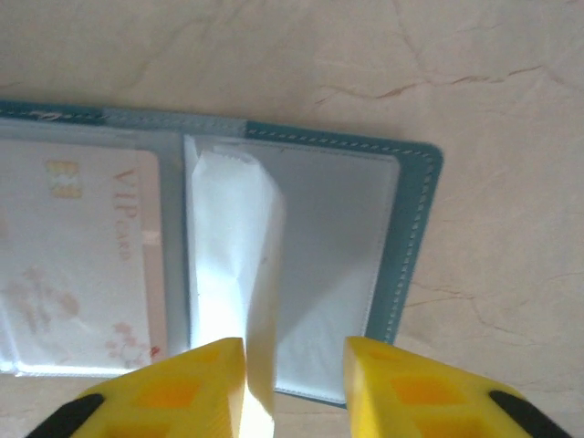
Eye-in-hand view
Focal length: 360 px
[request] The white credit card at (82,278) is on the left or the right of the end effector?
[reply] Left.
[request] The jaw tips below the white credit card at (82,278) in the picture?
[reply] Yes.
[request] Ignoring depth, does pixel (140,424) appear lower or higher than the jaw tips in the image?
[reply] Lower.
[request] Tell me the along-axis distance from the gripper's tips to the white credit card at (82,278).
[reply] About 30 mm.
